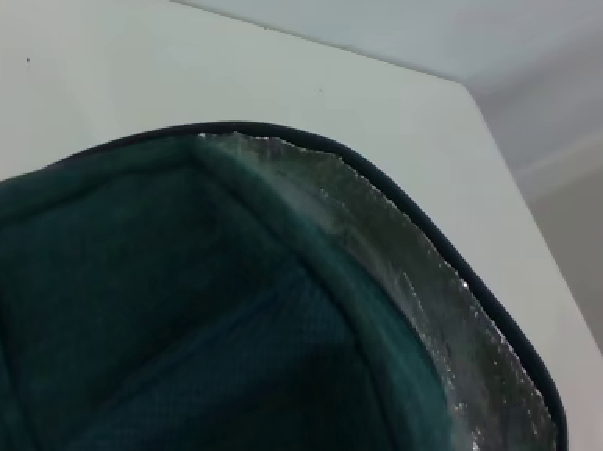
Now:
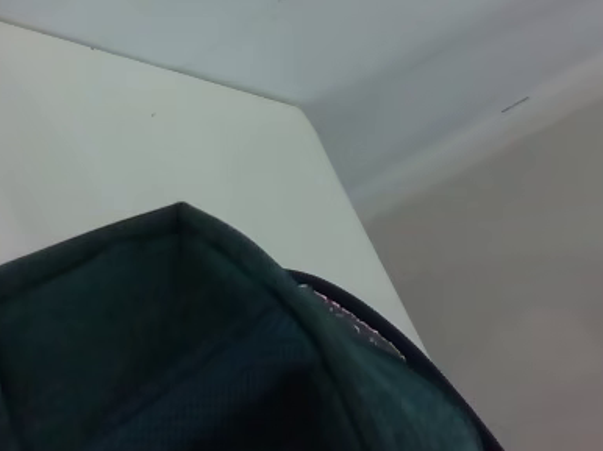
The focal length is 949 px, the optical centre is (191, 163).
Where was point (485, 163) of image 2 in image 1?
out of view
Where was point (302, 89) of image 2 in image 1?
[465, 67]
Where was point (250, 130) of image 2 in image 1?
[412, 106]
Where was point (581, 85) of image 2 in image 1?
out of view
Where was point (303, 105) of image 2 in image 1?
[467, 82]
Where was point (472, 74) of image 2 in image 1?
out of view
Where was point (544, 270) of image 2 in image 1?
out of view
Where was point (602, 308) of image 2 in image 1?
out of view
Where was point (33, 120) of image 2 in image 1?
[212, 94]
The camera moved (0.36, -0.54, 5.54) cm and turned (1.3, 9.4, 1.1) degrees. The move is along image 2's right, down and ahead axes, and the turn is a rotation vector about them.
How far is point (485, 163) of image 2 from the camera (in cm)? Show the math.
In image 1: out of view, so can't triangulate
Estimated depth ≈ 140.7 cm
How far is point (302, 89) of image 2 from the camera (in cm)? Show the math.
In image 1: (465, 67)
Lens distortion: small
Without the rotation = (465, 67) rotated by (-1.3, -9.4, -1.1) degrees = (301, 88)
Parallax in x = 301 - 302 = -1 px, too small to triangulate
Estimated depth ≈ 88.8 cm
